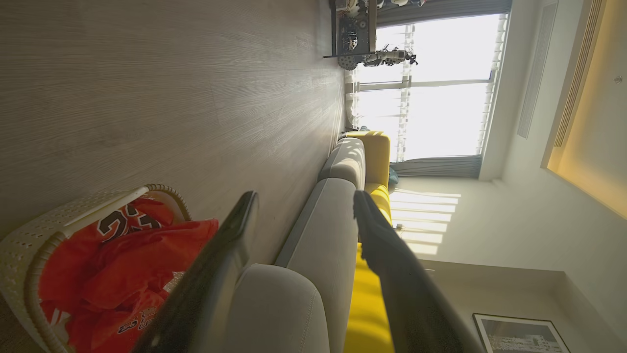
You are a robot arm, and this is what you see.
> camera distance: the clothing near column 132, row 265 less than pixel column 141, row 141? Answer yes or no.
yes
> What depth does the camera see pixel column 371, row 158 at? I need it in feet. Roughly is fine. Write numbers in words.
ten feet
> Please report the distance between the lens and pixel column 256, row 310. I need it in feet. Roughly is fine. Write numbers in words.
two feet
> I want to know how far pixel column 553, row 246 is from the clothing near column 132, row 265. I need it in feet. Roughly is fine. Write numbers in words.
twelve feet
